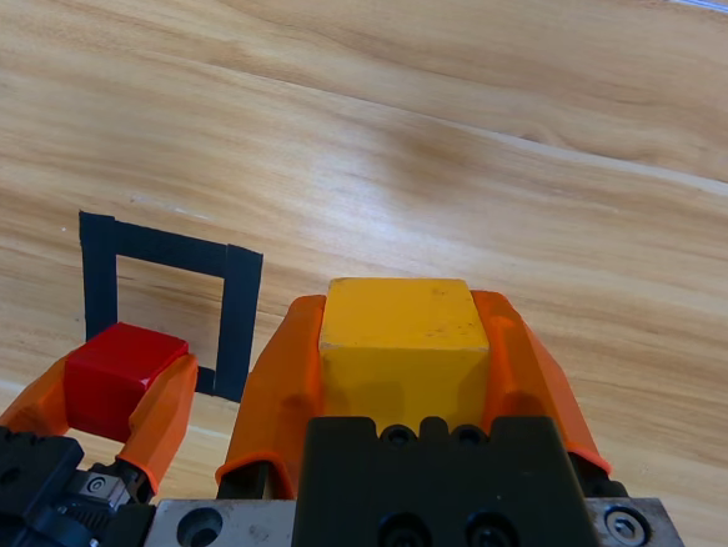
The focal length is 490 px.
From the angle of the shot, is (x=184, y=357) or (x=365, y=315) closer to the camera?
(x=365, y=315)

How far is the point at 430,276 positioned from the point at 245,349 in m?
0.117

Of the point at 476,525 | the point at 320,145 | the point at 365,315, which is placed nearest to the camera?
the point at 476,525

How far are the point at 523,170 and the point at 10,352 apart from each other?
0.324 m

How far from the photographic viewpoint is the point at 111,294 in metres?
0.285

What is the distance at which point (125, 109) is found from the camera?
0.242 m

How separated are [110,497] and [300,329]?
0.397 feet

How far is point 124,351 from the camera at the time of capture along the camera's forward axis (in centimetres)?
23.6

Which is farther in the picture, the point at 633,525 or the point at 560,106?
the point at 560,106

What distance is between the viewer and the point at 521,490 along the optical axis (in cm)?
6.7

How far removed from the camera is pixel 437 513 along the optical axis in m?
0.064

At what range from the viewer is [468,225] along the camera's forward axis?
24.3 cm

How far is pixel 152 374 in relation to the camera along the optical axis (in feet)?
0.746

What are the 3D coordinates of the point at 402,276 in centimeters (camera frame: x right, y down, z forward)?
(2.1, 0.2, 25.9)

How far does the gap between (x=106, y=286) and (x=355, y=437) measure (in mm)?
254

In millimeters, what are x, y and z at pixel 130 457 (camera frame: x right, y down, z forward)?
(-94, 74, 197)

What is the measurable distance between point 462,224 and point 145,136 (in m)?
0.164

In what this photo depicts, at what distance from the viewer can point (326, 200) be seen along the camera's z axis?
0.248 metres

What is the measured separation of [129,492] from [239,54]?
0.628ft

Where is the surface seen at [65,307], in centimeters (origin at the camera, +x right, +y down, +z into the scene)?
(-17.7, 2.0, 29.2)

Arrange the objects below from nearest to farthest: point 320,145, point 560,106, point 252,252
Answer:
point 560,106 < point 320,145 < point 252,252

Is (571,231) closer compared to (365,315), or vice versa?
(365,315)

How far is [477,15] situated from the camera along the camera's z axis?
0.681 feet
